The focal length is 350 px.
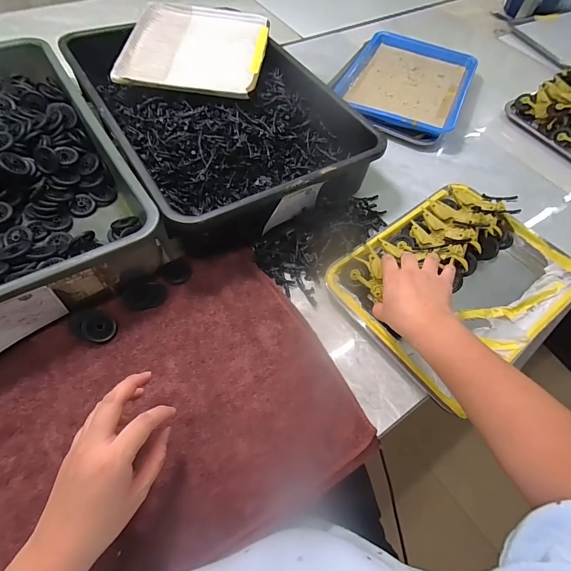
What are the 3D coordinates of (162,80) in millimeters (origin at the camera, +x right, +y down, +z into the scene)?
(-213, -355, 604)

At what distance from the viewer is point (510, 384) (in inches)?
12.74

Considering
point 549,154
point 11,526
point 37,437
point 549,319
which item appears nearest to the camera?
point 11,526

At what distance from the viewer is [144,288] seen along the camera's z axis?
0.466 metres

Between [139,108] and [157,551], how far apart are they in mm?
644

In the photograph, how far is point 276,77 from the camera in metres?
0.675

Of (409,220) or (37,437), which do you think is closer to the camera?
(37,437)

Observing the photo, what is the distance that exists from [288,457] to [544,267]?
0.506 m

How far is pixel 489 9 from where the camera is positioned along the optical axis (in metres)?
1.129

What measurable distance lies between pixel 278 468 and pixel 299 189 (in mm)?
347

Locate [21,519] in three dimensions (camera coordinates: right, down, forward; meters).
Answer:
(-0.255, 0.227, 0.338)

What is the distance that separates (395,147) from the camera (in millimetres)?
702

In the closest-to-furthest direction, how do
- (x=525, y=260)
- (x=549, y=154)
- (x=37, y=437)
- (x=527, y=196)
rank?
(x=37, y=437) → (x=525, y=260) → (x=527, y=196) → (x=549, y=154)

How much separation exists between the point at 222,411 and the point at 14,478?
21.4cm

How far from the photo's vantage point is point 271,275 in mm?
502

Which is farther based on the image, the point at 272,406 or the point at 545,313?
the point at 545,313

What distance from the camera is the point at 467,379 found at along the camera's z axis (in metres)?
0.343

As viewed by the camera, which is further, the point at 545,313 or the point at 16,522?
the point at 545,313

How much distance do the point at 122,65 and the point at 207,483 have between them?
660 millimetres

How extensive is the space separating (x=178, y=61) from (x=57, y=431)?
62.2 cm

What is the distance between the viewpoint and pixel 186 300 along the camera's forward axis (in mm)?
474

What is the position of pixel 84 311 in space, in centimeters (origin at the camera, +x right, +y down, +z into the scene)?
(-25.3, 3.3, 43.9)

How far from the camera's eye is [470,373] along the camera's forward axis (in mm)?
343
